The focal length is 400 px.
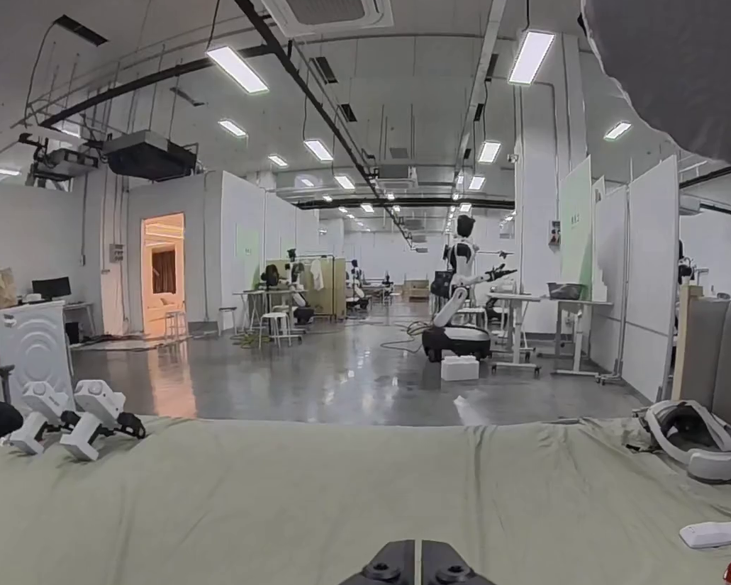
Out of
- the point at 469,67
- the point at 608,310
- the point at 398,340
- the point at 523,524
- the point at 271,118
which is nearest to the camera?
the point at 523,524

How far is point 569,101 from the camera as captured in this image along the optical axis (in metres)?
5.523

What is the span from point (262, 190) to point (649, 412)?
26.047 feet

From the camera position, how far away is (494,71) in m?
6.054

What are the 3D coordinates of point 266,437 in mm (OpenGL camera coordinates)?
(-240, -332, -894)

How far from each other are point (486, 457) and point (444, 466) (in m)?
0.101

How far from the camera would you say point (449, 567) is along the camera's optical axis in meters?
0.075

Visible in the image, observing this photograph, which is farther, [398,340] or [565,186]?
[398,340]

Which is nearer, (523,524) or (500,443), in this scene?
(523,524)

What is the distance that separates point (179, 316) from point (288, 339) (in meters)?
2.622

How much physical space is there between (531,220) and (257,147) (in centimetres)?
532.1

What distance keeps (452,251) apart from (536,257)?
2.155 metres

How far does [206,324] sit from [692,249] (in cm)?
1014.6

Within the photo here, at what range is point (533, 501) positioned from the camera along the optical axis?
0.552 metres

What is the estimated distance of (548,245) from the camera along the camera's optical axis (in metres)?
5.529

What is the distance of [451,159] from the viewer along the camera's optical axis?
306.48 inches

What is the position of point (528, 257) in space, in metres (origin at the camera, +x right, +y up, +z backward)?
(2.340, 0.572, -5.583)

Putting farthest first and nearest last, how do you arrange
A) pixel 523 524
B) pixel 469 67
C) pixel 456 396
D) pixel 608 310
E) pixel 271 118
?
pixel 271 118, pixel 469 67, pixel 608 310, pixel 456 396, pixel 523 524

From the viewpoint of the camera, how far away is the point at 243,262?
7.436m

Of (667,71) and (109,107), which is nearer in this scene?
(667,71)

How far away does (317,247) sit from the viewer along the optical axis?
294.35 inches

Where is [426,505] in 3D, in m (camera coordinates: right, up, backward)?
(0.093, -0.336, -0.574)

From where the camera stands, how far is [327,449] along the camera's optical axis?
82.8cm
